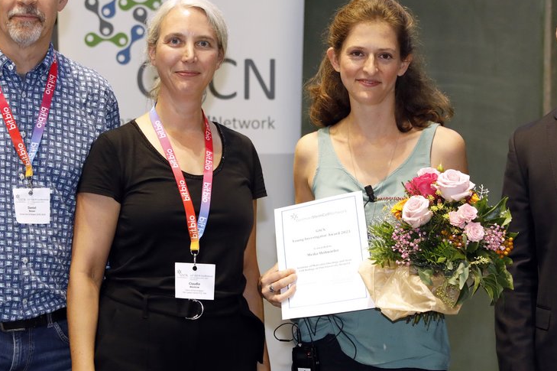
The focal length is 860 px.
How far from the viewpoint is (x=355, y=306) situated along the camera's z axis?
2.47 metres

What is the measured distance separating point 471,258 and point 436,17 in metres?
2.98

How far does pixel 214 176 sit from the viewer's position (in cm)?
256

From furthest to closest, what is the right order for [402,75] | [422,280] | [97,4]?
1. [97,4]
2. [402,75]
3. [422,280]

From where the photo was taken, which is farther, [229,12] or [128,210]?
[229,12]

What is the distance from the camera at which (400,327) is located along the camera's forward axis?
8.33 feet

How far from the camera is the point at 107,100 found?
2.78 metres

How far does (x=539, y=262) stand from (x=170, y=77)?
1.27 m

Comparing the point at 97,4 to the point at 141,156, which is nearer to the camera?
the point at 141,156

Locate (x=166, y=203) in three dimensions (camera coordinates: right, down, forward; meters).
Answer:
(-0.32, 0.05, 2.44)

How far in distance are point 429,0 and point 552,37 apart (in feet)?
2.44

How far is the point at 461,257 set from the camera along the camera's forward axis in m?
2.30

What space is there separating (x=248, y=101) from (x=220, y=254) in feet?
6.53

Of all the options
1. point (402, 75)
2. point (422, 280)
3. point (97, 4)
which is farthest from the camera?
point (97, 4)

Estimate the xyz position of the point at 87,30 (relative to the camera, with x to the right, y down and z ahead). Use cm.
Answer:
(-98, -79, 439)

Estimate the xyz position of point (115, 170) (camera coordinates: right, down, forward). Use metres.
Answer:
(-0.47, -0.04, 2.46)

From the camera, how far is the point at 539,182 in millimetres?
2671

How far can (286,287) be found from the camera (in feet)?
8.47

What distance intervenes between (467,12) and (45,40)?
3.01 m

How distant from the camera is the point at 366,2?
274 centimetres

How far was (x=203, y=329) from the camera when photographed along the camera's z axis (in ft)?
7.98

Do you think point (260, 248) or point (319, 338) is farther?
point (260, 248)

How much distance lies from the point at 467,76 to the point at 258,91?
1378 mm
